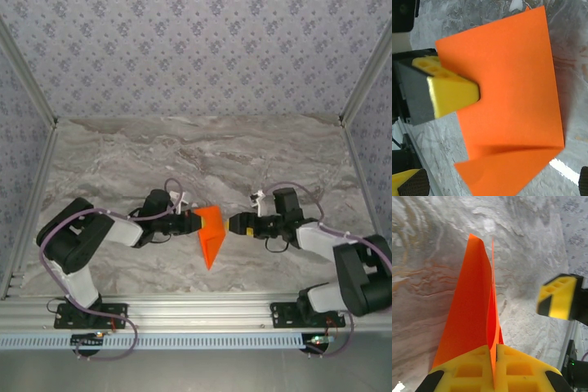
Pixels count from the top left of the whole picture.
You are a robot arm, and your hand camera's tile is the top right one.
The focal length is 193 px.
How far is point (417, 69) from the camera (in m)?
0.150
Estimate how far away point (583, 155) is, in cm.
12.7
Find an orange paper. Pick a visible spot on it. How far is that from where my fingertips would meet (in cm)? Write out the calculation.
Where the fingertips would meet: pixel (503, 177), depth ≈ 9.3 cm
Orange paper: pixel (506, 99), depth ≈ 14.8 cm
Ahead = object depth − fingertip depth = 14.8 − 9.3 = 5.5 cm
Right of the fingertips ≈ 0.2 cm
Down from the fingertips ≈ -3.9 cm
Straight-line distance = √(ahead² + right² + down²) = √(5.5² + 0.2² + (-3.9)²) = 6.7 cm
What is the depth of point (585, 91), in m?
0.129
